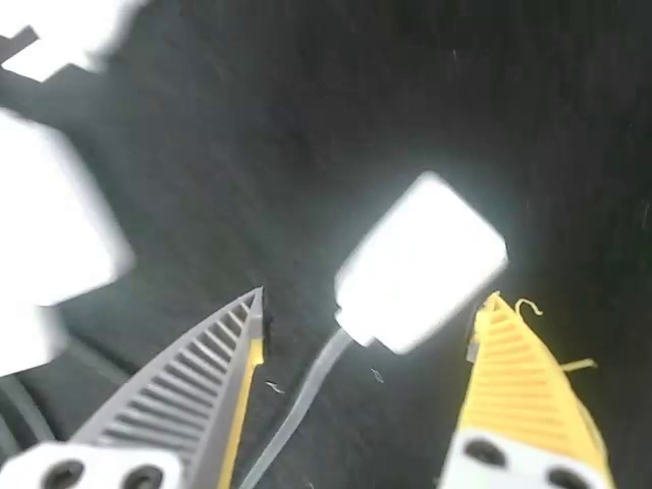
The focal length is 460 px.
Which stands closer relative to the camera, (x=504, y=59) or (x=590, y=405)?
(x=504, y=59)

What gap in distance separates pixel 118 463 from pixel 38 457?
0.041 feet

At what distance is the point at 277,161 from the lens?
0.157 metres

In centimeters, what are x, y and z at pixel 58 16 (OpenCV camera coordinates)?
(-8.1, -7.0, 14.6)

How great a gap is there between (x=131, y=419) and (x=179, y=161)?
0.315 feet

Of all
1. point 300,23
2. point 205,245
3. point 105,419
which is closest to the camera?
point 105,419

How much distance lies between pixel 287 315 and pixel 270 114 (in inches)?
2.82

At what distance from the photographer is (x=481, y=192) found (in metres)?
0.157

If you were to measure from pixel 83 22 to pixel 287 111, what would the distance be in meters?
0.070

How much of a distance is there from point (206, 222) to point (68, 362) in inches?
3.10

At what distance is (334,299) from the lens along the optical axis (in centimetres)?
16.9

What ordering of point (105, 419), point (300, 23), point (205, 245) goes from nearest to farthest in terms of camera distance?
1. point (105, 419)
2. point (300, 23)
3. point (205, 245)

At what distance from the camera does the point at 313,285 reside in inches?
6.61

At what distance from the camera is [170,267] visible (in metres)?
0.168

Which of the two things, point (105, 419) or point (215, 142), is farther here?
point (215, 142)

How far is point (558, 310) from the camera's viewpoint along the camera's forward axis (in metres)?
0.167

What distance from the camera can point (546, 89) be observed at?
0.486ft

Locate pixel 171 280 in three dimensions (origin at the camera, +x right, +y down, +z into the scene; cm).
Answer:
(-5.2, 1.5, 16.9)

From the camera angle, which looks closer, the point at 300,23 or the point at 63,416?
the point at 300,23

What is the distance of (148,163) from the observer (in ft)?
0.519

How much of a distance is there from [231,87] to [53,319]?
10.9cm

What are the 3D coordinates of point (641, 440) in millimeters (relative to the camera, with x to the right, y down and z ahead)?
(128, 79, 179)

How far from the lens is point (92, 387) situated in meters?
0.181
